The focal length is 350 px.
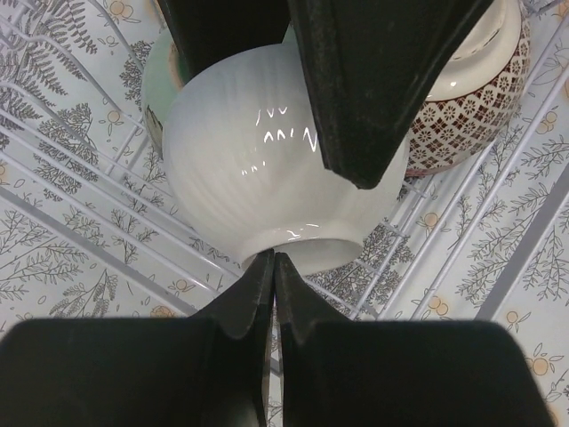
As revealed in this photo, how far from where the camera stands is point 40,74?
259 millimetres

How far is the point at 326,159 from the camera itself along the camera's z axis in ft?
0.241

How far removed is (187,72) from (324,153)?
13.2 cm

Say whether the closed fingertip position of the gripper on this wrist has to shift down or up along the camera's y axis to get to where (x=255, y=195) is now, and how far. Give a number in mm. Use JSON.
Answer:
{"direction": "up", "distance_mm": 26}

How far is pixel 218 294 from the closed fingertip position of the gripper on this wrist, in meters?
0.122

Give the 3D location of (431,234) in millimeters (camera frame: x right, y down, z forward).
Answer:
(112, 13, 253)

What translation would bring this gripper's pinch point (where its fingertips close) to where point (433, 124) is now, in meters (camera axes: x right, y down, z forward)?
(0.077, -0.063, 0.019)

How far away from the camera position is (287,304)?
0.088 meters

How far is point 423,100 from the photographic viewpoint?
73 millimetres

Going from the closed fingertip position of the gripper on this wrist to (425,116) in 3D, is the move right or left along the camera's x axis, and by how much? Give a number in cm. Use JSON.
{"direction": "right", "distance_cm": 7.2}

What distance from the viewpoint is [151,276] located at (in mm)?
259

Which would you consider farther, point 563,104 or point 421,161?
point 563,104

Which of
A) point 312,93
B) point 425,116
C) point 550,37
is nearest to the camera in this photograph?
point 312,93

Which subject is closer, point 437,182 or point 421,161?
point 421,161

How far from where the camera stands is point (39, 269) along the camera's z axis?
26.1 cm

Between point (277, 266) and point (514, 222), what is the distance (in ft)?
0.715

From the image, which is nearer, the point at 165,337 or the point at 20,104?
the point at 165,337

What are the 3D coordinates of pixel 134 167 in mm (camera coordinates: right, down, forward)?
(-106, -37, 259)

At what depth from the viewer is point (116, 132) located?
0.259m

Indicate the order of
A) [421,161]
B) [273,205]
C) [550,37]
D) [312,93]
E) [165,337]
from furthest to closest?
[550,37] → [421,161] → [273,205] → [312,93] → [165,337]

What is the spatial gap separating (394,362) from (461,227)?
256 mm

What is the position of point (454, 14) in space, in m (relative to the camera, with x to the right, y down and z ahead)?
(0.035, -0.039, 0.067)

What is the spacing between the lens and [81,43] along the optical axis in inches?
10.18

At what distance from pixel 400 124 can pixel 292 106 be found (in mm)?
56

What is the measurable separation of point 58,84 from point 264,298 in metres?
0.261

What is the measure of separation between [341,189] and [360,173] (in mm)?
57

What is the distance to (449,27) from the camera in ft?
0.222
